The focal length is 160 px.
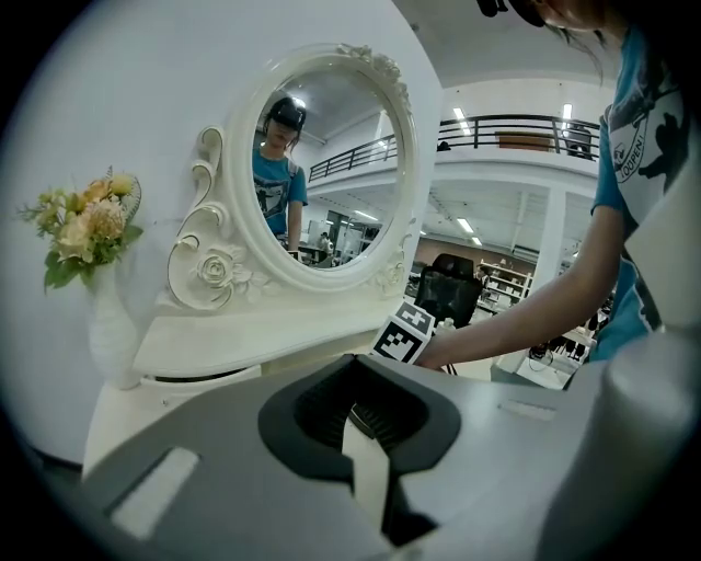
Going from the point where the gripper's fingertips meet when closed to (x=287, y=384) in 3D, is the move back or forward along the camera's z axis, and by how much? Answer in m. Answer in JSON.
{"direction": "back", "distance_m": 0.040}

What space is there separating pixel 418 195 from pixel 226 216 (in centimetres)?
59.3

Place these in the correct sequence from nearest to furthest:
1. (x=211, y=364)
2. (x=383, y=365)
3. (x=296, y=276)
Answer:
(x=383, y=365) < (x=211, y=364) < (x=296, y=276)

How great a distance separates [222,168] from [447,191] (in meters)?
3.540

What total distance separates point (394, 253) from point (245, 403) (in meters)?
0.551

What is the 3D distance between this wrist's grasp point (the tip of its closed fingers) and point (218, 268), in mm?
268

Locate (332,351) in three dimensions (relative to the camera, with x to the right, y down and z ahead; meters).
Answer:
(-0.051, 0.188, 0.401)

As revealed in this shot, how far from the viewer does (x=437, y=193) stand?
9.988 feet

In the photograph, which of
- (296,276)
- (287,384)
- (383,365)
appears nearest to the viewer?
(287,384)

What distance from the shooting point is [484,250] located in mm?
4029

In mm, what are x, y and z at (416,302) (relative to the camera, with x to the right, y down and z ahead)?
(570, 220, 1397)

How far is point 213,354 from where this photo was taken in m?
0.179

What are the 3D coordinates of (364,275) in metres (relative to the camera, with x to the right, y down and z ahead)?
(0.035, -0.007, 0.477)

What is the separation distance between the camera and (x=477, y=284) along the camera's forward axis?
107.8 centimetres

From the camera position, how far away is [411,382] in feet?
0.227

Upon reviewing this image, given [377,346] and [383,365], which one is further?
[377,346]

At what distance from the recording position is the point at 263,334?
259 mm

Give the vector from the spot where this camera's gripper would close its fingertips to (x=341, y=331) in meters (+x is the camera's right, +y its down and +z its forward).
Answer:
(-0.031, 0.058, 0.225)

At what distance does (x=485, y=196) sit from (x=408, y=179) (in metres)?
3.044

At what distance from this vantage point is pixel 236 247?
251 mm

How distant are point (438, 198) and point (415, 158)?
3729mm

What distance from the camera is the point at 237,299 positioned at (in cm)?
27.6

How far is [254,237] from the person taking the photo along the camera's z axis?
0.261 m

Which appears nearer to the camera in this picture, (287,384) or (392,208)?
(287,384)

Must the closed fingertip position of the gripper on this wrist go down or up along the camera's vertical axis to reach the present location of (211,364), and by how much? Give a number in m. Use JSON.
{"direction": "down", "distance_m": 0.060}

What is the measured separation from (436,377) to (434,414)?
1.16 inches
